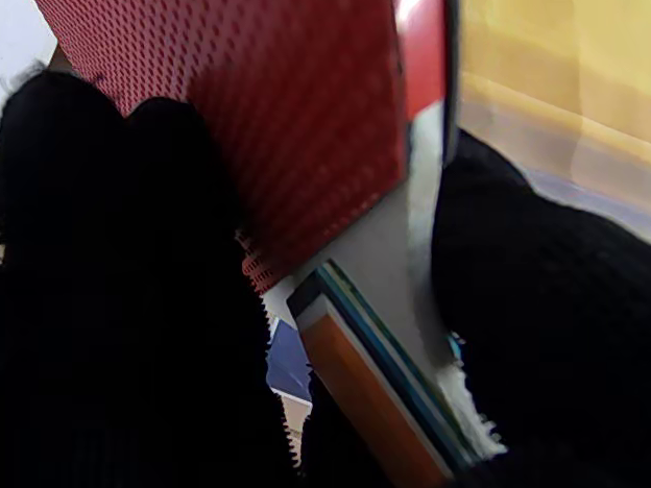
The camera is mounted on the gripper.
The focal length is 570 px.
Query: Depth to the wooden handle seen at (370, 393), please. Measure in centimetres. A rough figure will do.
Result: 9
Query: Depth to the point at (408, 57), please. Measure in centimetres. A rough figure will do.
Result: 6
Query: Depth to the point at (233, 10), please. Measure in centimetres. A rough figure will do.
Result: 8
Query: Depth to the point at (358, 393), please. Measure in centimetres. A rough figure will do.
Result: 9
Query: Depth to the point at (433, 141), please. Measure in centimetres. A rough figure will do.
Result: 7
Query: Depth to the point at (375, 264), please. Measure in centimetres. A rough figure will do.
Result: 8
